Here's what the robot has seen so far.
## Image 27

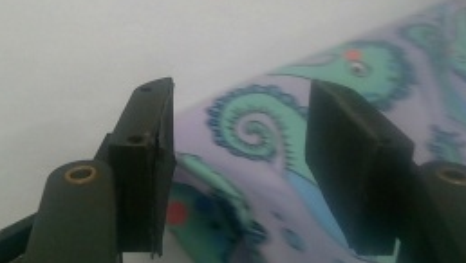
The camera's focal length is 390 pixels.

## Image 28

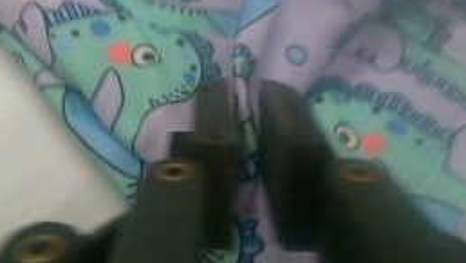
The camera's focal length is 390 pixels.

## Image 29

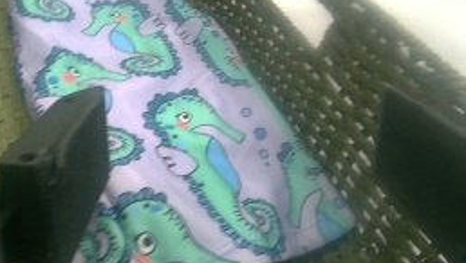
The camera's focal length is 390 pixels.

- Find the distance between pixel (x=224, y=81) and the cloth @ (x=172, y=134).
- 5.8cm
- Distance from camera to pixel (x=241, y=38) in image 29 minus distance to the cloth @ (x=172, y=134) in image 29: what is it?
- 8.6cm
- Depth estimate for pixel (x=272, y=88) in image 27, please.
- 17.7cm
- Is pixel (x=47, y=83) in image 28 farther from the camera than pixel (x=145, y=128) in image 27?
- yes
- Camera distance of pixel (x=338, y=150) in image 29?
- 23.4cm
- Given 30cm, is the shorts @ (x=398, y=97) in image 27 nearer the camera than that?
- yes
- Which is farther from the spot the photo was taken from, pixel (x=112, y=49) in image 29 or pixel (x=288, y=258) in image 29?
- pixel (x=112, y=49) in image 29
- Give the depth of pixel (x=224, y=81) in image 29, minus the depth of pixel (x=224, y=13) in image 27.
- 4.9cm
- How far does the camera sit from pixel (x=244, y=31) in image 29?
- 30.5cm
